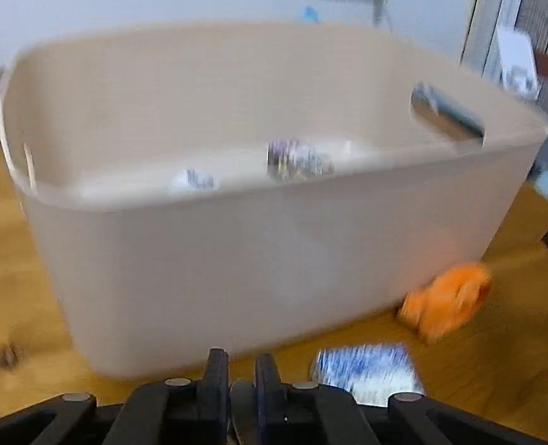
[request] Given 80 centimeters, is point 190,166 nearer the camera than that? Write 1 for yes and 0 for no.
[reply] 1
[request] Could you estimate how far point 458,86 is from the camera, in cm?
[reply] Somewhere near 32.3 centimeters.
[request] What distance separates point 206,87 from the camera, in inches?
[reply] 13.5 inches or so.
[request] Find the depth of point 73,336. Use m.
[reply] 0.193 meters or so.
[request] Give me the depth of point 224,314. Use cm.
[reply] Estimated at 19.9 centimeters.
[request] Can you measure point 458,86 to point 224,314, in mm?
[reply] Around 247 millimeters.
